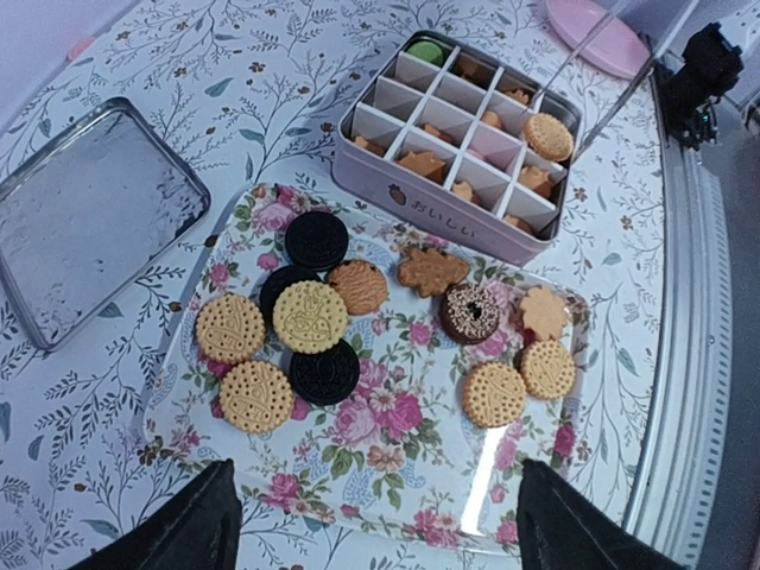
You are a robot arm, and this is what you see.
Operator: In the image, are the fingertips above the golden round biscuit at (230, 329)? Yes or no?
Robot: no
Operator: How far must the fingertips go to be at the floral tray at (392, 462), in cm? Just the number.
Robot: 17.3
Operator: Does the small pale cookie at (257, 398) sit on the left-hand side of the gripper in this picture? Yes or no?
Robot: yes
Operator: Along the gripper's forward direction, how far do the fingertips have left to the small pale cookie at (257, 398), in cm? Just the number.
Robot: 12.3
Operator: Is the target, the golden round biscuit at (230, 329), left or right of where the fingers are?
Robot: left
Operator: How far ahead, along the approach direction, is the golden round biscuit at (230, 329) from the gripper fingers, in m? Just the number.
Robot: 0.152
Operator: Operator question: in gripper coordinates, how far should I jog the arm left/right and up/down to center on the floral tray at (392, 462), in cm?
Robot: 1.0 to the right; 13.1 down
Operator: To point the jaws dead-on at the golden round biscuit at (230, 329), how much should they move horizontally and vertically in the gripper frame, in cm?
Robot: 9.7 to the left; 5.1 down
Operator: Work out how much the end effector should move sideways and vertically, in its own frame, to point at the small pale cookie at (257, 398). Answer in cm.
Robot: 7.6 to the left; 8.4 down
